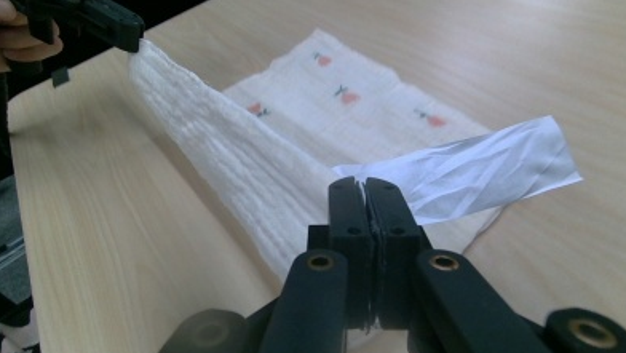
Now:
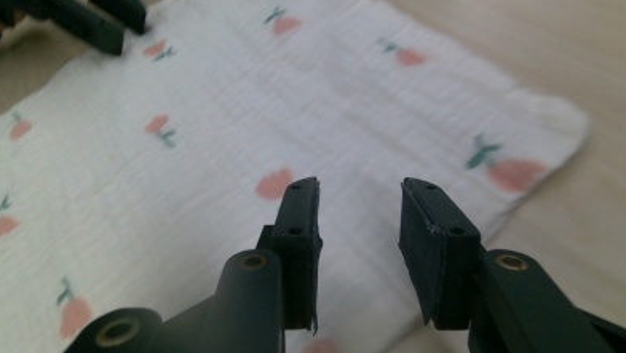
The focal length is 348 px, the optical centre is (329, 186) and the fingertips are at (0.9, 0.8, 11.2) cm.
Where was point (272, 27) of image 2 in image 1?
[340, 99]
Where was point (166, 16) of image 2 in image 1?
[257, 87]
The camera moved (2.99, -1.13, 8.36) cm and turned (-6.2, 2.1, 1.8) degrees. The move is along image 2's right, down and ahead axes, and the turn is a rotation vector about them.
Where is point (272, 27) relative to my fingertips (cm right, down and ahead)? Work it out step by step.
Same point in image 1: (340, 99)
Lens distortion: small
Without the rotation = (340, 99) rotated by (6.2, -2.1, -1.8) degrees = (324, 58)
Disparity in x = 324 - 272 = 52 px
Pixels from centre = 324 - 329 = -5 px
Depth = (focal length * move right - pixels from centre * move ahead) / disparity = (348 * 2.99 - (-5) * 8.36) / 52 = (1040.52 - (-41.8)) / 52 = 1082.32 / 52 = 20.8 cm
Right of the camera = (x - centre x) * depth / focal length = (272 - 329) * 20.8 / 348 = -3.4 cm
Down from the camera = (y - centre y) * depth / focal length = (27 - 186) * 20.8 / 348 = -9.5 cm
From the fingertips = (right, down, depth) - fingertips = (-3.4, -9.5, 20.8) - (0.9, 0.8, 11.2) = (-4.3, -10.3, 9.6) cm
Would closing now pinch that exact spot? no
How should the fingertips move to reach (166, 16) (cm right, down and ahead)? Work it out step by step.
Same point in image 1: (257, 87)
Lens distortion: small
Without the rotation = (257, 87) rotated by (6.2, -2.1, -1.8) degrees = (237, 46)
Disparity in x = 237 - 166 = 71 px
Pixels from centre = 237 - 329 = -92 px
Depth = (focal length * move right - pixels from centre * move ahead) / disparity = (348 * 2.99 - (-92) * 8.36) / 71 = (1040.52 - (-769.12)) / 71 = 1809.64 / 71 = 25.5 cm
Right of the camera ~ -12.0 cm
Down from the camera ~ -12.6 cm
From the fingertips = (right, down, depth) - fingertips = (-12.0, -12.6, 25.5) - (0.9, 0.8, 11.2) = (-12.9, -13.4, 14.3) cm
Would closing now pinch that exact spot? no
